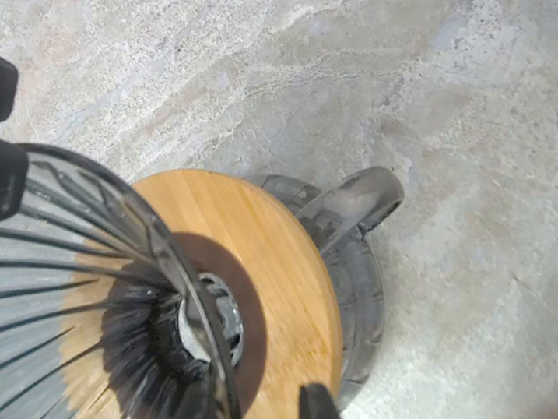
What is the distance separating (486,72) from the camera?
0.24m

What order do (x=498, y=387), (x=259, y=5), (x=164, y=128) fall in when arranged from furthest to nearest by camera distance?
1. (x=164, y=128)
2. (x=259, y=5)
3. (x=498, y=387)

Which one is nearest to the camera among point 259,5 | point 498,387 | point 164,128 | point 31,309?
point 31,309

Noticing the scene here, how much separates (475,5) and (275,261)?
0.16m

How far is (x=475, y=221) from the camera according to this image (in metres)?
0.25

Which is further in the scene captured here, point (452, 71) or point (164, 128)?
point (164, 128)

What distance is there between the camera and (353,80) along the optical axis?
0.27 meters

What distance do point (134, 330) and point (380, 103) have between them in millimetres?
153

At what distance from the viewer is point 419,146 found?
25.4 cm

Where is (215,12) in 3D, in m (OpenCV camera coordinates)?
(-0.038, -0.109, 0.293)

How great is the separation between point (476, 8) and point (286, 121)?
108mm

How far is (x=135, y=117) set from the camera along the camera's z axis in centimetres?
31.2

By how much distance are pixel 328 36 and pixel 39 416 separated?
0.661 ft

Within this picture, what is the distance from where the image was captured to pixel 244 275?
168 mm

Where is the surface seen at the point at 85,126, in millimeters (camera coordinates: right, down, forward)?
(-124, -50, 325)

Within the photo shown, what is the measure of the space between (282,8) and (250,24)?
0.80 inches

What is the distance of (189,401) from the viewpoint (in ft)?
0.31

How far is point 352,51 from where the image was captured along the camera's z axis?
26.5cm

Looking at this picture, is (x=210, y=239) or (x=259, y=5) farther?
(x=259, y=5)

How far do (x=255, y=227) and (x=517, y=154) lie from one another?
139 mm

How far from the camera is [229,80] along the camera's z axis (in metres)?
0.29

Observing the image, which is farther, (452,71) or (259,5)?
(259,5)

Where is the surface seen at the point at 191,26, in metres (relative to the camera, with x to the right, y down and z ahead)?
(-0.053, -0.103, 0.298)
